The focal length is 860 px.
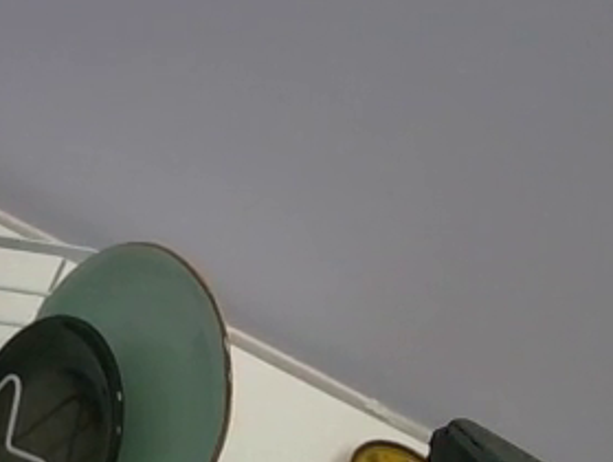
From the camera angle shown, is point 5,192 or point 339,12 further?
point 5,192

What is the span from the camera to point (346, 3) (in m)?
0.689

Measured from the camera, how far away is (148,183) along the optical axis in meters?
0.764

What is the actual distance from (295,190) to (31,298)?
24.5 cm

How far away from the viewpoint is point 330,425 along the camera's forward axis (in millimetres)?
795

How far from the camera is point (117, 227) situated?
0.786 metres

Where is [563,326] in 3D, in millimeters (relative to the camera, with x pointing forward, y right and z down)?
(839, 244, 93)

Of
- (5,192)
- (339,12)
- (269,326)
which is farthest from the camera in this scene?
(269,326)

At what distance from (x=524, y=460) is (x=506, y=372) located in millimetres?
775

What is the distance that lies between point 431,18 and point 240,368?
1.107 ft

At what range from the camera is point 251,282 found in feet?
2.674

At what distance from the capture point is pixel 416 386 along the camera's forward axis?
2.882 feet

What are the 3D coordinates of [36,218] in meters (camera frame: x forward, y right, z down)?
(0.779, -0.249, -0.011)

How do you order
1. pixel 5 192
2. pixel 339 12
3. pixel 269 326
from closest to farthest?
pixel 339 12
pixel 5 192
pixel 269 326

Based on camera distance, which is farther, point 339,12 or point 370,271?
point 370,271

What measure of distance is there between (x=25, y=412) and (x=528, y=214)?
1.569 ft

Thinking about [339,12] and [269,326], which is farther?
[269,326]

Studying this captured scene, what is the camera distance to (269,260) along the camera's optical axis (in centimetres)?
80.4

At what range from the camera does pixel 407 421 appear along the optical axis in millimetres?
890

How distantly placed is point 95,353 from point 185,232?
1.093 feet

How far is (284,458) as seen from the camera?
717mm

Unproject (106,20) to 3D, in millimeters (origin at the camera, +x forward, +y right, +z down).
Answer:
(693, -160, -164)

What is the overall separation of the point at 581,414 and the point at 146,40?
0.568 metres
